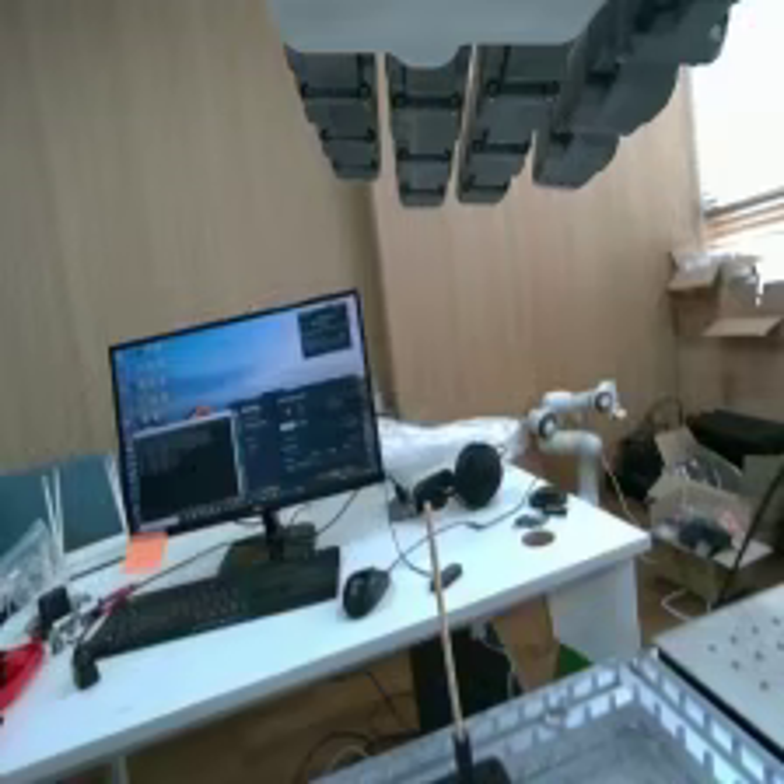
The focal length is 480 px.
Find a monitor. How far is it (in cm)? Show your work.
Location: (271, 411)
Endpoints: (121, 444), (370, 387)
Span in the image = √((370 − 121)² + (444 − 387)²) = 255 px
Physical span ≈ 53.9 cm
Depth = focal length × physical span / span in the image = 480 × 53.9 / 255 = 101.5 cm
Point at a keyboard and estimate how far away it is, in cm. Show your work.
Location: (267, 589)
Endpoints: (96, 632), (337, 571)
Span in the image = √((337 − 96)² + (632 − 571)²) = 249 px
Physical span ≈ 43.5 cm
Depth = focal length × physical span / span in the image = 480 × 43.5 / 249 = 83.9 cm
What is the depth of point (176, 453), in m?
1.023
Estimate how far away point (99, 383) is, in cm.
252.6
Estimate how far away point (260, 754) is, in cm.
169.7
